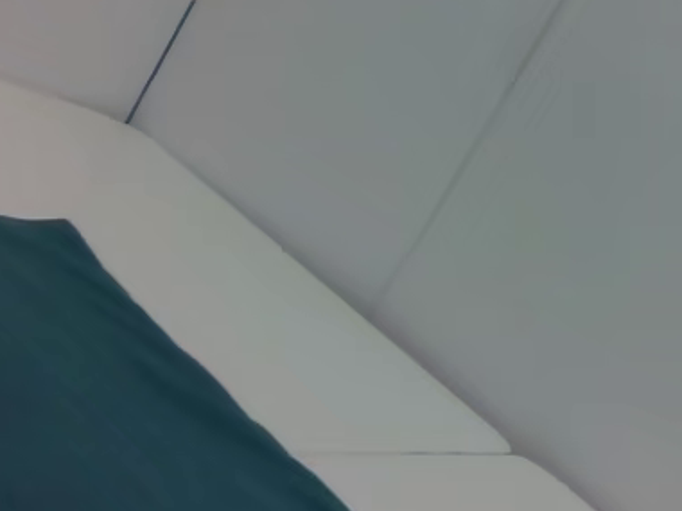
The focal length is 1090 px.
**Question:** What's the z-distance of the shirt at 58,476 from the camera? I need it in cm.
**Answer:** Its depth is about 49.0 centimetres.

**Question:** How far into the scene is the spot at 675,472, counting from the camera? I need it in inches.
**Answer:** The spot at 675,472 sits about 33.8 inches away.

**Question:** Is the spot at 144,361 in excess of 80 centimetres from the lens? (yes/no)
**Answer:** No

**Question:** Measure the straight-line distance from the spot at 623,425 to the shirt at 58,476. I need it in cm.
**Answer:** About 53.3 centimetres, straight-line.

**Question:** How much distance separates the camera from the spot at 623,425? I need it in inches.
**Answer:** The camera is 34.9 inches from the spot at 623,425.

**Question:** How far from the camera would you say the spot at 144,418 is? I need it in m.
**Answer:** Maybe 0.584 metres.

